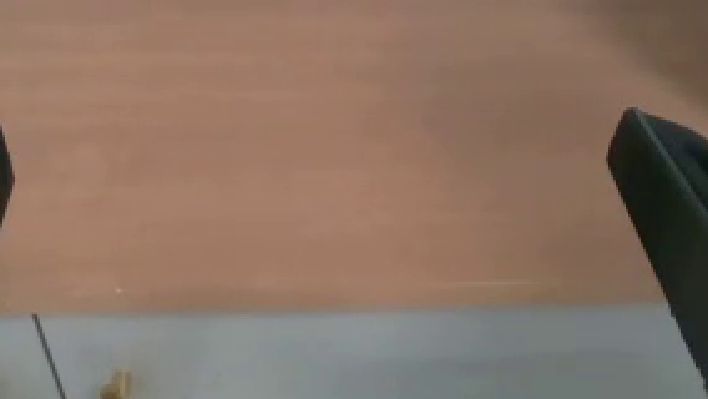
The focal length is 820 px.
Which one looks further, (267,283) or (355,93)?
(355,93)

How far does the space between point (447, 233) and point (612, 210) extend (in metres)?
0.091

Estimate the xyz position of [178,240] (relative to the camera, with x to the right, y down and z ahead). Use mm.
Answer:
(-93, 21, 419)

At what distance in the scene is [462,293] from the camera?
41.1 centimetres

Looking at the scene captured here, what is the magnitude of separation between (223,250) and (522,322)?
0.517ft

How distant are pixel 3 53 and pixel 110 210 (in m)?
0.176

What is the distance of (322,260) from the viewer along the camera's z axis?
1.369 feet

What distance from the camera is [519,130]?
49.8 cm

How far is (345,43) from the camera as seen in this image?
55.2cm

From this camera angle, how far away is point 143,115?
0.486m

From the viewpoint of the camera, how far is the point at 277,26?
22.13 inches

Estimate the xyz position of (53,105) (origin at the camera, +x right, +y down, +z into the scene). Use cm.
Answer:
(-18.8, -5.9, 48.8)

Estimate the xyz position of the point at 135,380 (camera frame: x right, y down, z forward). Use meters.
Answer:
(-0.123, 0.101, 0.447)

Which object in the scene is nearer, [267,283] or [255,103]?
[267,283]

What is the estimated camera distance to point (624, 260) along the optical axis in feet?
1.413

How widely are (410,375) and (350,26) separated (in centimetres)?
24.3

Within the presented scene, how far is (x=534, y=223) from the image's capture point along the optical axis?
0.446 m

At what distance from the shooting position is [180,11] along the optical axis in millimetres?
569

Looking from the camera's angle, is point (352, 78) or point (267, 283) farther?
point (352, 78)

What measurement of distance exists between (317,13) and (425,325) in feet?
0.842

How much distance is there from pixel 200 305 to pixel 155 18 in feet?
0.841
